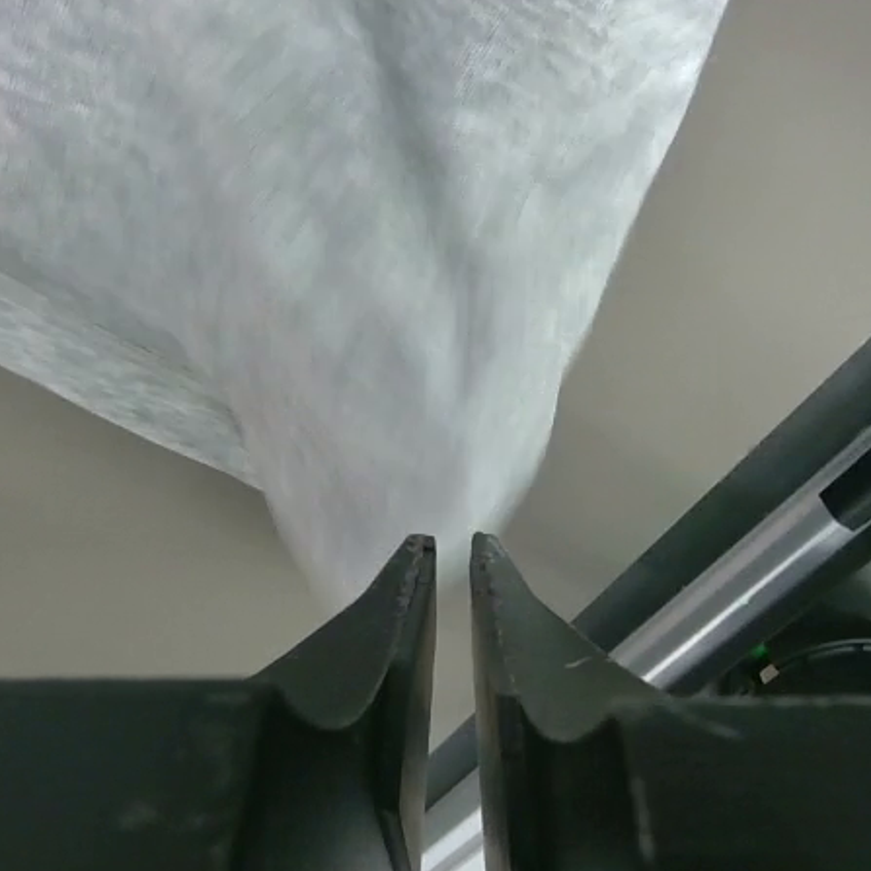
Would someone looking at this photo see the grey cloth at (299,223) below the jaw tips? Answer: No.
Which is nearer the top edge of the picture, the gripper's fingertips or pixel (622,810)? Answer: The gripper's fingertips are nearer the top of the picture than pixel (622,810).
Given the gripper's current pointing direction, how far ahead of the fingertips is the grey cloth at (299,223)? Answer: Ignoring sideways offset, the grey cloth at (299,223) is ahead of the fingertips along the gripper's pointing direction by 2.3 inches.
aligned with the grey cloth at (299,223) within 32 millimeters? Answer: no
